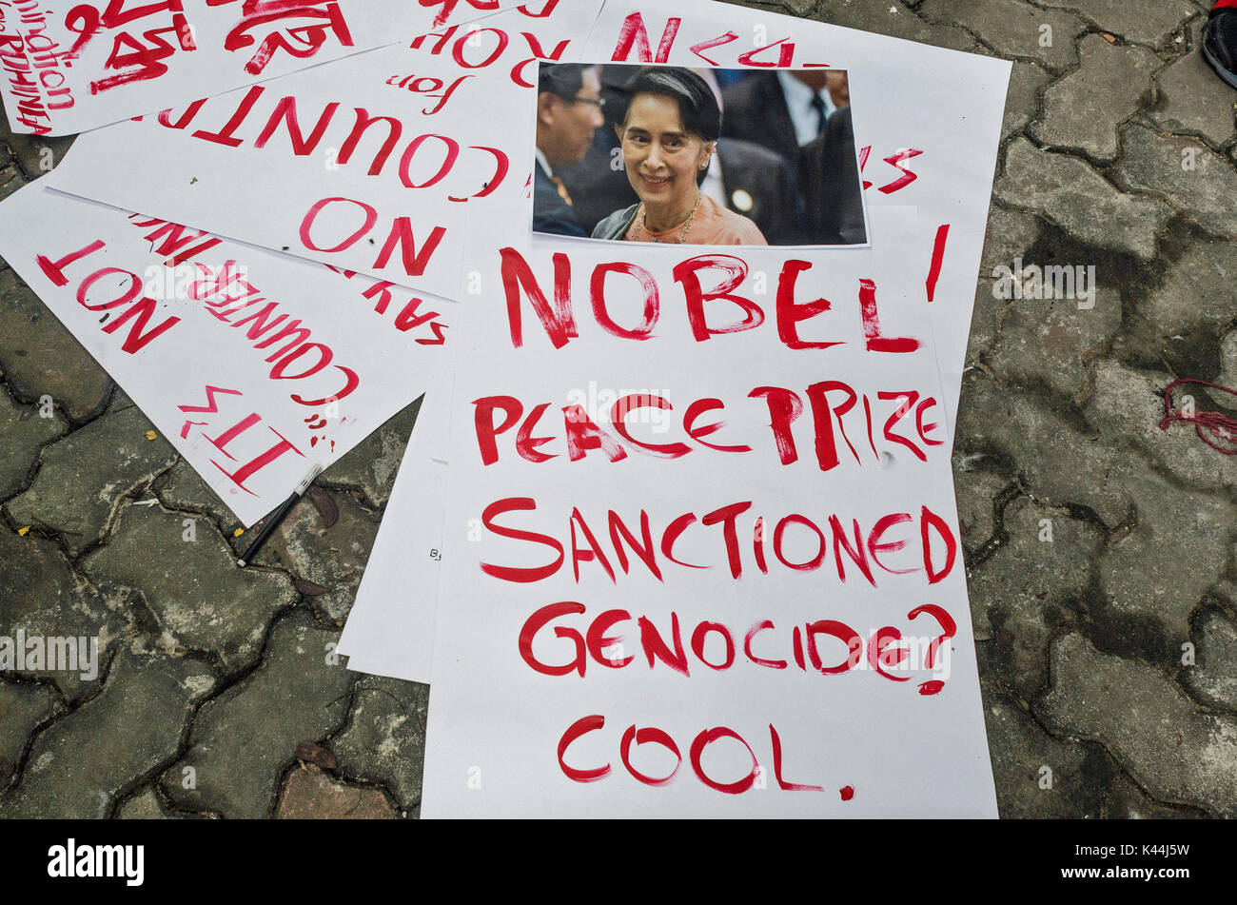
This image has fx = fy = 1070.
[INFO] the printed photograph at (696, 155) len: 0.4 m.
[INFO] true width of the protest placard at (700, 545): 0.5 m.
